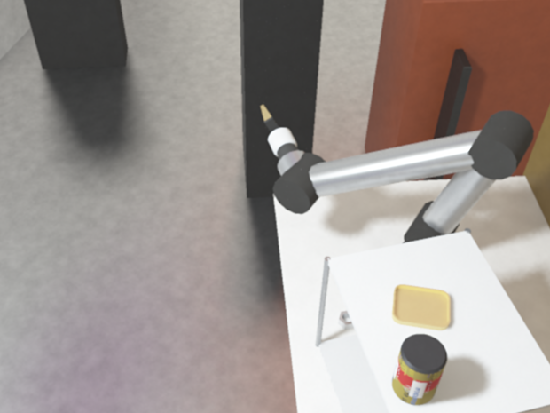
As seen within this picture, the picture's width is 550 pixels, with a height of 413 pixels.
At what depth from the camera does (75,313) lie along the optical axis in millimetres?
2748

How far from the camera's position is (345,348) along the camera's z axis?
5.191 ft

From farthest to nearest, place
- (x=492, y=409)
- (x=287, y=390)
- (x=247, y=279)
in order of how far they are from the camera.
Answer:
(x=247, y=279) → (x=287, y=390) → (x=492, y=409)

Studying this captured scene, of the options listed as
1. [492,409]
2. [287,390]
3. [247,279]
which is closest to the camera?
[492,409]

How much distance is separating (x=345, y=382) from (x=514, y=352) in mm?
415

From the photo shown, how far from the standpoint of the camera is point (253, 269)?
2.918m

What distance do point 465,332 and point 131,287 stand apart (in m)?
1.843

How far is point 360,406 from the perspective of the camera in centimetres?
148.5

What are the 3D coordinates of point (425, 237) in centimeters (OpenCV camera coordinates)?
(35.1, 7.3, 162.8)

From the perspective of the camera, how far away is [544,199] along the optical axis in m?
1.882

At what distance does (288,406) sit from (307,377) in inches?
39.82

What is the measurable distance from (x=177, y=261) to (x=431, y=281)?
69.20 inches

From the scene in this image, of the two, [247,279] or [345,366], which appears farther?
[247,279]

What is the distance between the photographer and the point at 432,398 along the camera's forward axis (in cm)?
116.2

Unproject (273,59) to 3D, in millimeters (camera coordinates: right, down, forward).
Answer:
(-5, -564, 2656)

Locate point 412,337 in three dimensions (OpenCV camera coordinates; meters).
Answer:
(0.220, 0.210, 1.121)

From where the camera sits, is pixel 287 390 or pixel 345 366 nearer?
pixel 345 366

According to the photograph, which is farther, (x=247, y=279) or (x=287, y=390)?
(x=247, y=279)

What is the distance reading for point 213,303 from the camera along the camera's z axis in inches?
110.08

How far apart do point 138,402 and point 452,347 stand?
156.0 centimetres

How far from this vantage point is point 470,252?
4.552ft

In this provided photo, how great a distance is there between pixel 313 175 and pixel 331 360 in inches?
16.39

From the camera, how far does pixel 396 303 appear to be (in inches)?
51.03
